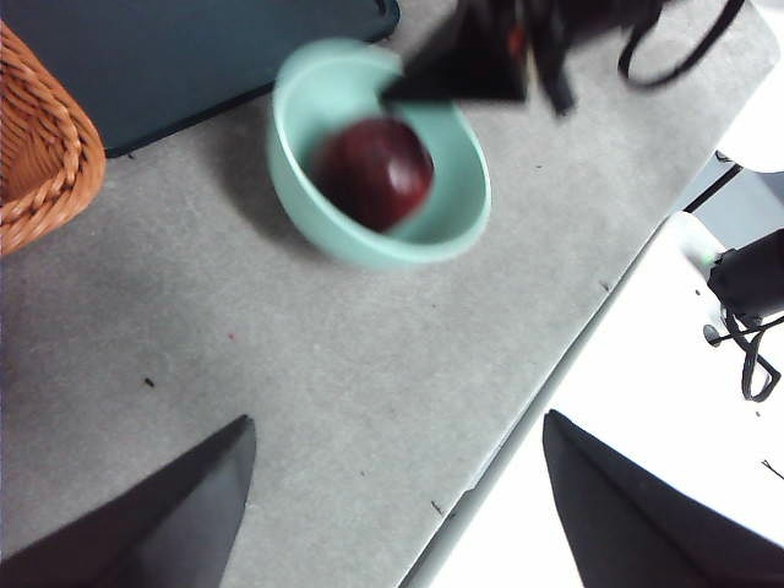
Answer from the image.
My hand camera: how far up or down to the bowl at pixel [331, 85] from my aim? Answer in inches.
up: 2.8
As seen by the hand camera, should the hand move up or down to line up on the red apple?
up
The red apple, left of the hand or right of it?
left
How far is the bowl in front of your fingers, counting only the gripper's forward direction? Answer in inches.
8.5
